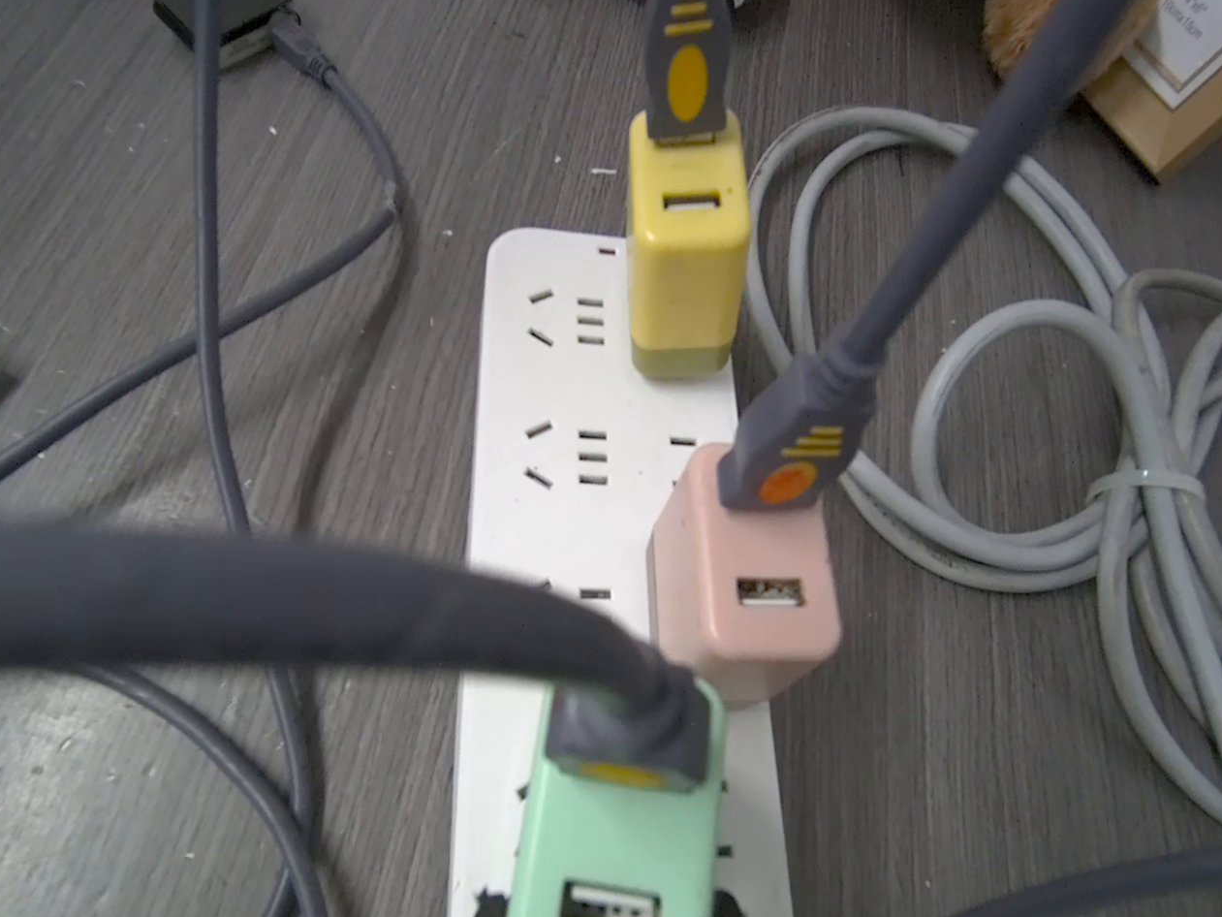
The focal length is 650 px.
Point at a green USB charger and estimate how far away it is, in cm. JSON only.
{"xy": [615, 864], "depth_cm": 7.7}
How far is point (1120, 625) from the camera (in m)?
0.190
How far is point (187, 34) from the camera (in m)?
0.235
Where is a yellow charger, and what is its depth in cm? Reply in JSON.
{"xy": [686, 229], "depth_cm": 14.6}
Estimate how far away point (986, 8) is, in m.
0.294
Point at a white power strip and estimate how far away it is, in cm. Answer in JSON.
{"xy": [589, 435], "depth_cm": 17.3}
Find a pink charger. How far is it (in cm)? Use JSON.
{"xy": [744, 601], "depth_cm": 11.8}
